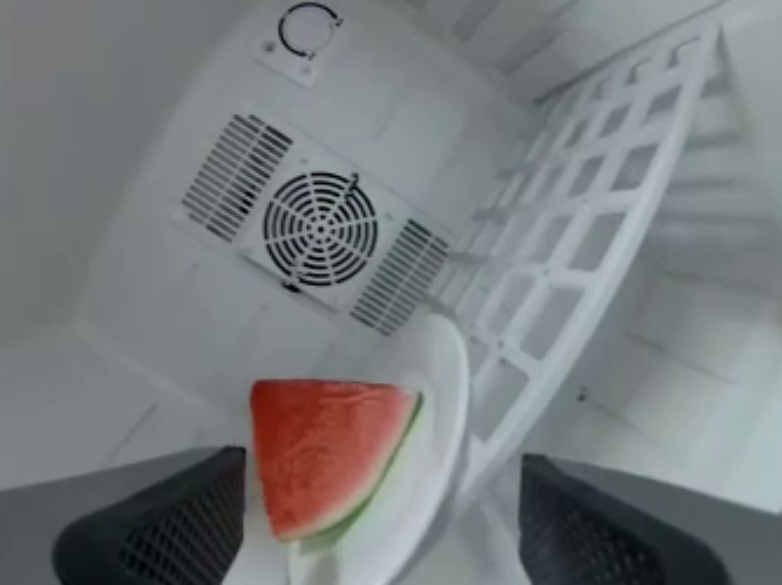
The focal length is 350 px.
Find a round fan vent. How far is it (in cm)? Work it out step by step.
Pixel: (321, 216)
Edges: (319, 171), (319, 286)
Size in the image = 286 - 171 = 115 px
True size ≈ 8.4 cm
Depth = focal length · true size / size in the image = 350 · 8.4 / 115 = 25.6 cm
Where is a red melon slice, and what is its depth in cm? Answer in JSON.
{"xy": [326, 438], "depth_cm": 14.8}
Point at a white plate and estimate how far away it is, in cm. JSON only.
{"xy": [424, 462], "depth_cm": 12.7}
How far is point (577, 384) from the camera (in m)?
0.285
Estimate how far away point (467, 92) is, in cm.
25.6
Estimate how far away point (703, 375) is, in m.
0.191
